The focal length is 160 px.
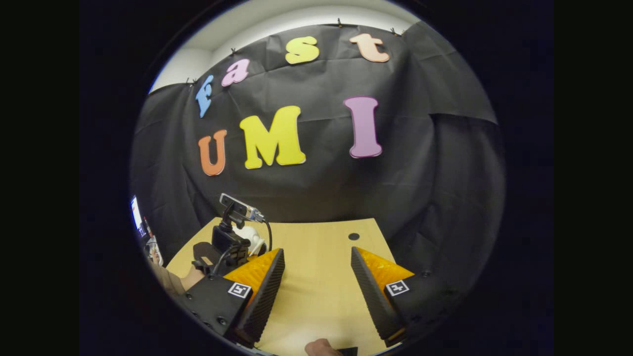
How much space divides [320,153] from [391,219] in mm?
562

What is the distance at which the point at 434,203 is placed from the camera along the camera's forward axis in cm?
77.3

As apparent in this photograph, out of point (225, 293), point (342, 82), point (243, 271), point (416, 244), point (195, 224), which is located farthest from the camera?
point (195, 224)

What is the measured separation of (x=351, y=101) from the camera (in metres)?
0.609

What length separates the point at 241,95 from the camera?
2.303 feet

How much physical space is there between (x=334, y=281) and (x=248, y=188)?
2.231 feet

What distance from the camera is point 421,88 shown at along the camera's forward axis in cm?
54.7

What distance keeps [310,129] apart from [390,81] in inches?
19.90

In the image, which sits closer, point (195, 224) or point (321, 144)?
point (321, 144)

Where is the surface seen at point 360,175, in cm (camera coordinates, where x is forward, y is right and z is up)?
(74.0, 22.2, 9.5)

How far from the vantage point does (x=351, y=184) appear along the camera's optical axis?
0.762 metres

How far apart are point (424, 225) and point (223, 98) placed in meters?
1.559

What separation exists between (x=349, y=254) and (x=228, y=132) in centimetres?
95.4

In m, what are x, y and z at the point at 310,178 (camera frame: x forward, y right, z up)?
(0.757, -0.013, 0.079)

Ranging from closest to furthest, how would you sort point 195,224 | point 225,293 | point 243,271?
point 225,293
point 243,271
point 195,224

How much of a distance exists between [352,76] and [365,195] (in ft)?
2.211

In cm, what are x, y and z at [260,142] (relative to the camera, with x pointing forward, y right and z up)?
(74.6, -26.2, 28.5)

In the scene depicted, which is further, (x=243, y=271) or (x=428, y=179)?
(x=428, y=179)

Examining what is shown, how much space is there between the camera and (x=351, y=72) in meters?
0.562

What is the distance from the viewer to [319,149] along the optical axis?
0.708 m

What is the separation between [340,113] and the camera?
639 mm

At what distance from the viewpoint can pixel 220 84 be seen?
70.2cm

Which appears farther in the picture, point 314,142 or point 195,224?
point 195,224
